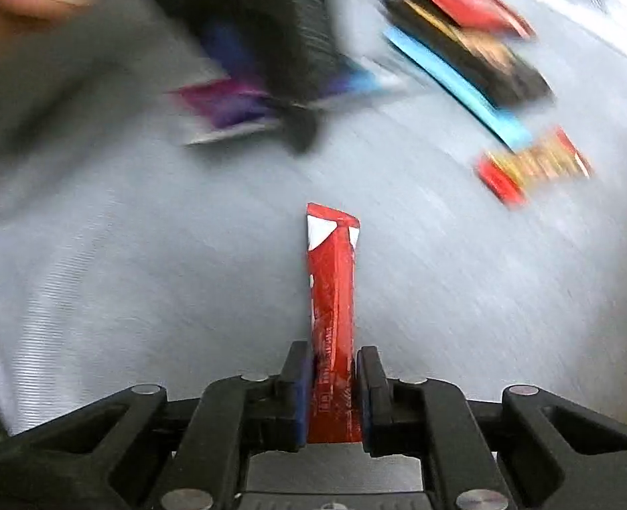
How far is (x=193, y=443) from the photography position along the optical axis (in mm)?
72

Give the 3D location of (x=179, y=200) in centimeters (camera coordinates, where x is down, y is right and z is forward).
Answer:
(-2.5, -6.2, 22.7)

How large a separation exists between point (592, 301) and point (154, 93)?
0.826 ft

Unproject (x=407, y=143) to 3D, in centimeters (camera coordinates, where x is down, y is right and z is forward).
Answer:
(-5.7, 4.8, 25.1)

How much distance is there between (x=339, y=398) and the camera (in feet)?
0.445

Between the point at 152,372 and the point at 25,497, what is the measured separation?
0.448ft

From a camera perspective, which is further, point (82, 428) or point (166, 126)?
point (166, 126)

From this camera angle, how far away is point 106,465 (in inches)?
2.50

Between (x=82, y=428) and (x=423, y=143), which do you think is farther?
(x=423, y=143)

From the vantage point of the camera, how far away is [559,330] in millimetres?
200

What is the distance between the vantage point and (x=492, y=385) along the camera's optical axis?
0.187 meters

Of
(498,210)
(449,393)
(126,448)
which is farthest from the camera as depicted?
(498,210)

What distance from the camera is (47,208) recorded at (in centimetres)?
22.2

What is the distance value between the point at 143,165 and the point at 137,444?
0.618ft

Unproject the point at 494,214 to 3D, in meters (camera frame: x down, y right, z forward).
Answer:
(-0.019, 0.087, 0.230)

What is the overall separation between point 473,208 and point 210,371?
141 millimetres

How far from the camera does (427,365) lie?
191 millimetres

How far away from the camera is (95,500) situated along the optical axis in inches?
2.18

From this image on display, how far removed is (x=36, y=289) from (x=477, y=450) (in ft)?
0.663

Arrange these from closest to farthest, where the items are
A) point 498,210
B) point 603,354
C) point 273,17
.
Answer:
point 273,17 < point 603,354 < point 498,210

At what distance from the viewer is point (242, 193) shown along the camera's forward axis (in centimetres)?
23.0

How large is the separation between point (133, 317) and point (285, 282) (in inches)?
2.58

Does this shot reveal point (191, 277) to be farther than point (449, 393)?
Yes
